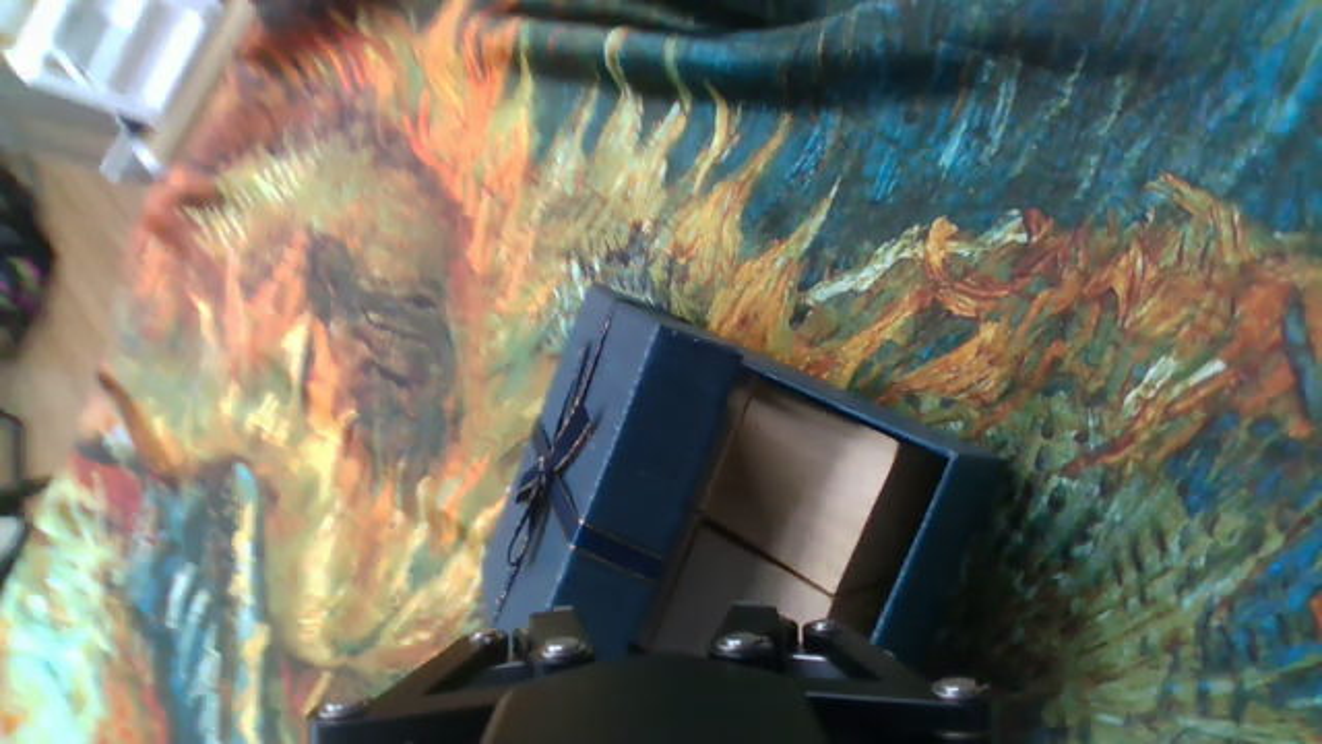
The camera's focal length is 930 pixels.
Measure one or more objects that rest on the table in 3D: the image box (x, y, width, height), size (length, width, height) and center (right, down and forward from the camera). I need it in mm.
dark blue gift box: [483, 287, 521, 378], [182, 137, 123], [11, 53, 356] mm

